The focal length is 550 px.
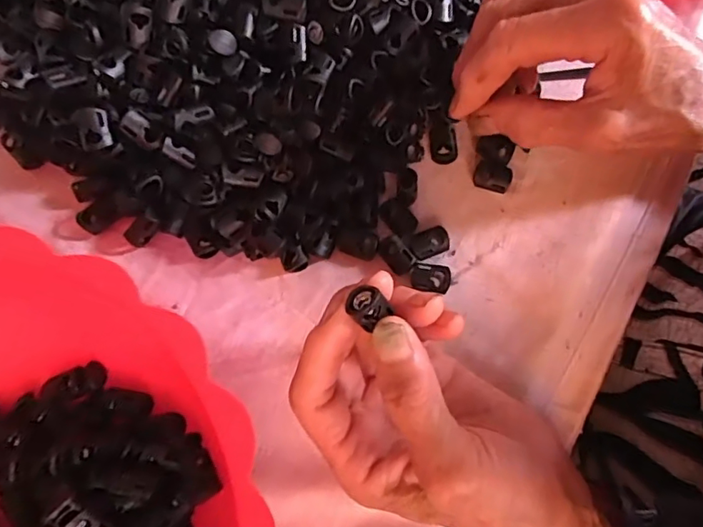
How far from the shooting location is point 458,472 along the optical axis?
7.31 inches

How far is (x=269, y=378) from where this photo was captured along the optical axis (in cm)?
27.3

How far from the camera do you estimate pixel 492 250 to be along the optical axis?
275mm

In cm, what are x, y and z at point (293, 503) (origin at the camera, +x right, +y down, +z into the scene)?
(-2.5, 11.2, 26.8)

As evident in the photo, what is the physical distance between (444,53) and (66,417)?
0.247 metres

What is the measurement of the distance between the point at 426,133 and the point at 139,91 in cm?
14.1

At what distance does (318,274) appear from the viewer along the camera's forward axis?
0.925 feet

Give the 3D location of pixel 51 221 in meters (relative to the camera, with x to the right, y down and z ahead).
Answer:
(-0.148, -0.022, 0.300)

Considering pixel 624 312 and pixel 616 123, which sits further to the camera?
pixel 624 312

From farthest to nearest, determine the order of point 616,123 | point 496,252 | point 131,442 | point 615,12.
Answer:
point 496,252
point 131,442
point 616,123
point 615,12

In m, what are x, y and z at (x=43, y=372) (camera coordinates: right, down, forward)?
(-0.139, 0.050, 0.279)

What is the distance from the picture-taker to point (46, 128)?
291 millimetres

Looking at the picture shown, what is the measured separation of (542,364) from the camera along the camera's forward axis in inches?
10.43

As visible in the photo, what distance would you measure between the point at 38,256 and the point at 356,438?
0.138 m

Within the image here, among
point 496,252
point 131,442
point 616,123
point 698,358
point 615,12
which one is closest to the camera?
point 615,12

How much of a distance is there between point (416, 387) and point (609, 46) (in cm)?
14.6

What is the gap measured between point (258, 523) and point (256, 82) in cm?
19.2

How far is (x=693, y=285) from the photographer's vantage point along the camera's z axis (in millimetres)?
360

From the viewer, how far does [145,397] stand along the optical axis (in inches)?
10.50

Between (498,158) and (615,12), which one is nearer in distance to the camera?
(615,12)

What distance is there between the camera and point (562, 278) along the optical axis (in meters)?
0.269

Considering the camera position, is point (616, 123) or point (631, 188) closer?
point (616, 123)

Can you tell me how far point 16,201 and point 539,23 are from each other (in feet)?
0.882
